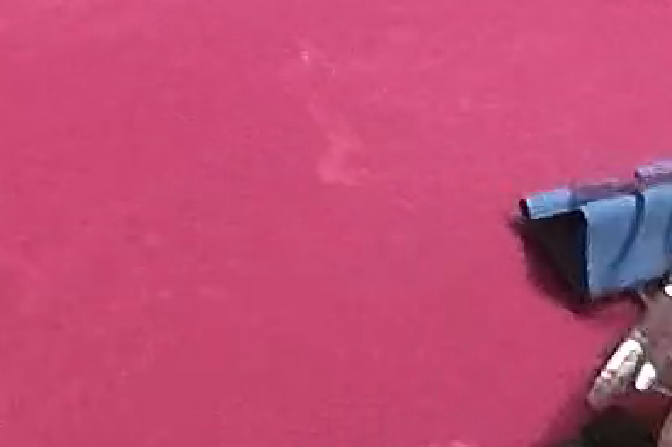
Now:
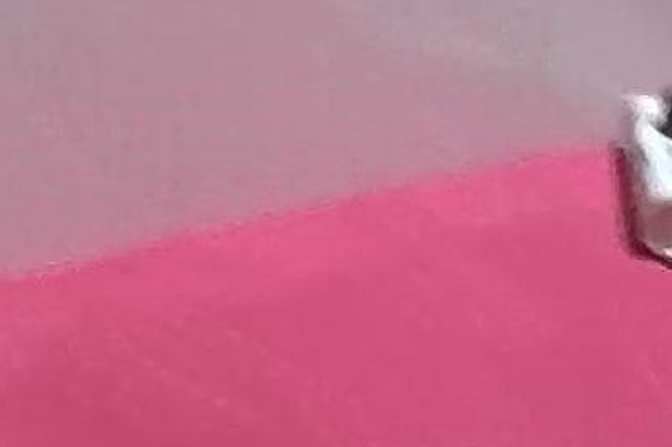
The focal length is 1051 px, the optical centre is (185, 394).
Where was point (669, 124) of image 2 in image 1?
out of view
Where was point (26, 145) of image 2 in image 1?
out of view
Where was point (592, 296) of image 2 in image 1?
out of view
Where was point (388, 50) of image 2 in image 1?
out of view
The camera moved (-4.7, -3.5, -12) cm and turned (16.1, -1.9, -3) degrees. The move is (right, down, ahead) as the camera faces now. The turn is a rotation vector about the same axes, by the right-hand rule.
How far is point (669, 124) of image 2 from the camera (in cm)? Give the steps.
Match in image 1: out of view, so can't triangulate
Depth by eye: about 45.3 cm
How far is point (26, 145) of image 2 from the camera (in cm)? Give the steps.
Match in image 1: out of view, so can't triangulate
Depth by eye: about 40.1 cm
